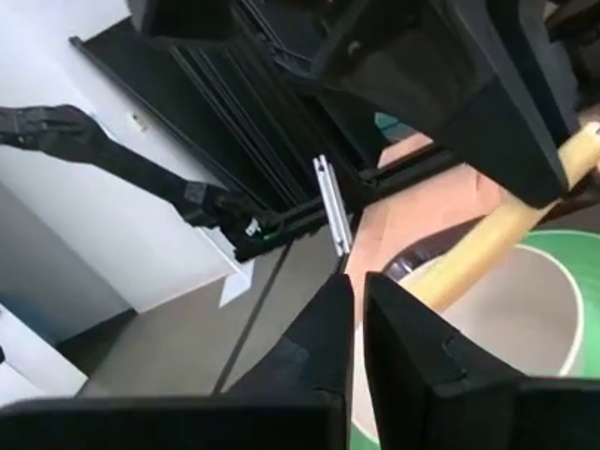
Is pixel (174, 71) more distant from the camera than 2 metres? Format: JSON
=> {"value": true}
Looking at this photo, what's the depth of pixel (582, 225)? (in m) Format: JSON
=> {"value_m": 0.420}
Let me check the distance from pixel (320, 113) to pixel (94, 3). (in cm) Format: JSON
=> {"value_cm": 265.0}
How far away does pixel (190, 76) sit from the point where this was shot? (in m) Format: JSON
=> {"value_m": 2.926}
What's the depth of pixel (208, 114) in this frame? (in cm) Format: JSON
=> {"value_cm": 305.3}
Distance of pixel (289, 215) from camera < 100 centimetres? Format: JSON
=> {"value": true}
